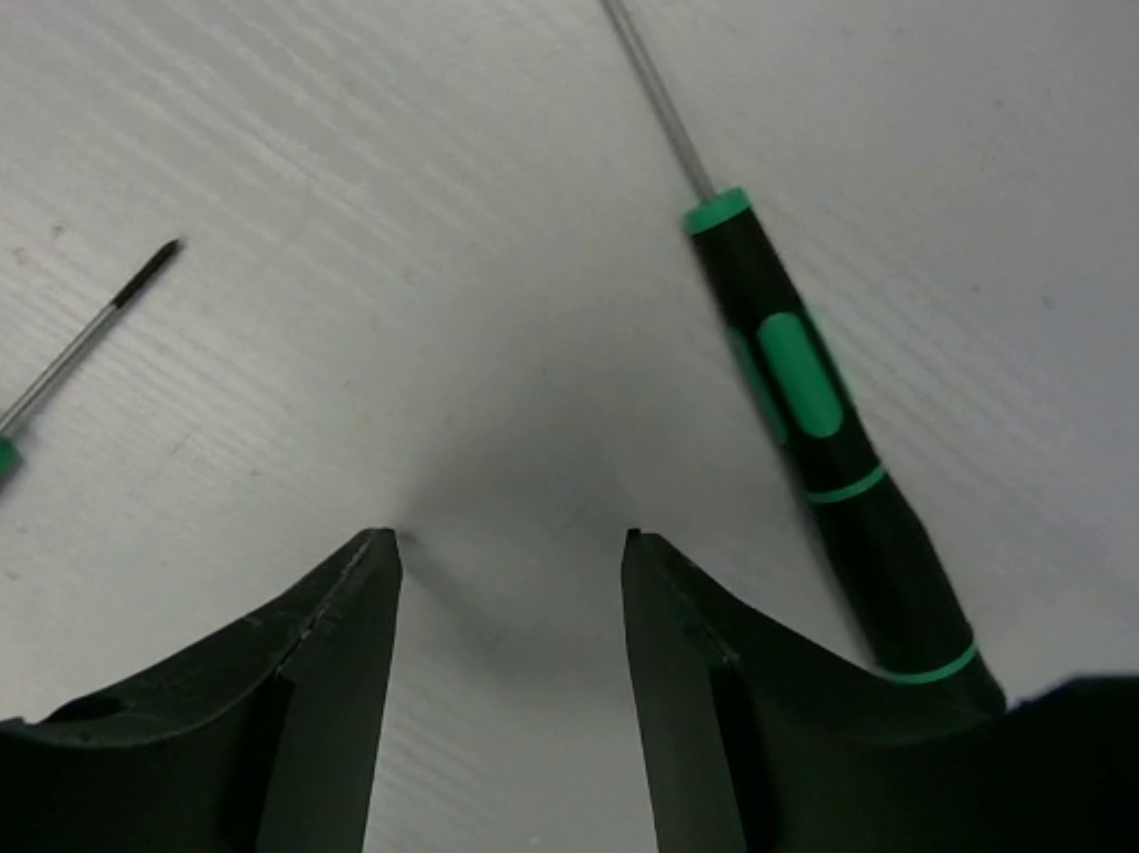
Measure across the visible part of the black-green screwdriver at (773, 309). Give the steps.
Actual span ≈ 1.3 cm
Edges: (727, 332), (801, 297)
Span in the image = √((801 − 727)² + (332 − 297)²) = 82 px
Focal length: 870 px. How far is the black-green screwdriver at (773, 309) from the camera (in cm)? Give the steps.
Distance from the camera = focal length × actual span / span in the image = 870 × 1.3 / 82 = 13.8 cm
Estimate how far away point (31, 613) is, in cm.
16.2
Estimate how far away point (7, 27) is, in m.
0.132
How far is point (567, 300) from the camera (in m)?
0.141
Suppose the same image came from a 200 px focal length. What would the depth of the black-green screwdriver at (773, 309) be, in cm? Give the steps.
Distance from the camera = focal length × actual span / span in the image = 200 × 1.3 / 82 = 3.2 cm
